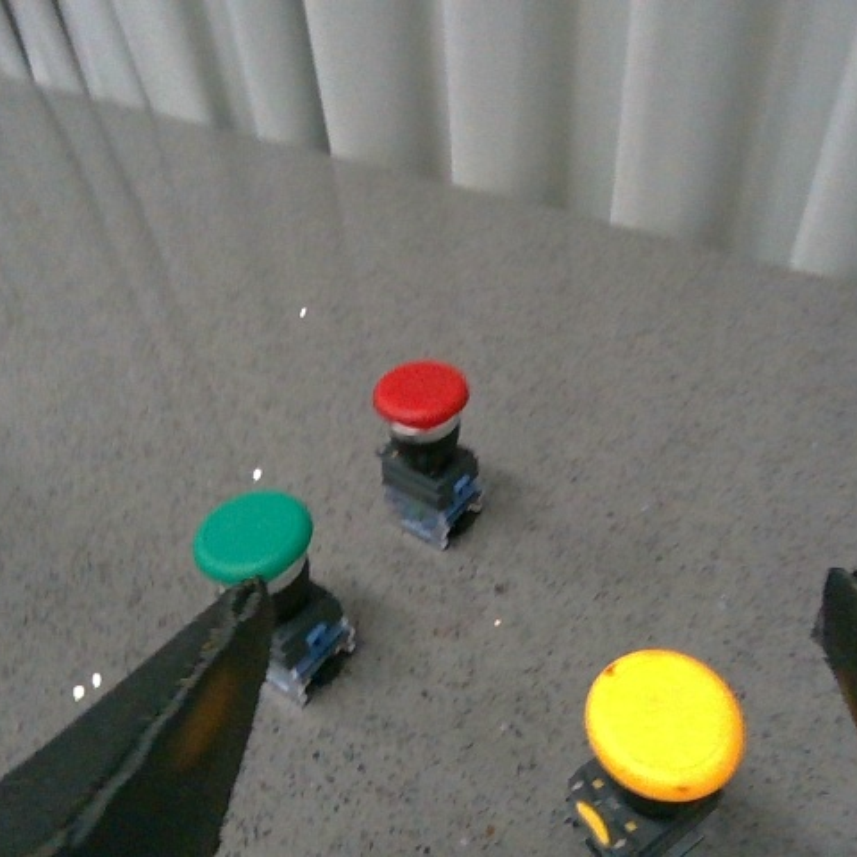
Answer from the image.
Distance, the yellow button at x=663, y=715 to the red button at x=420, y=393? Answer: 15 cm.
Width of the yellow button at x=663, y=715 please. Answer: 4 cm.
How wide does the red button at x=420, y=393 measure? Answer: 4 cm.
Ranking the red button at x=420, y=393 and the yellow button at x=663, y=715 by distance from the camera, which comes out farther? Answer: The red button.
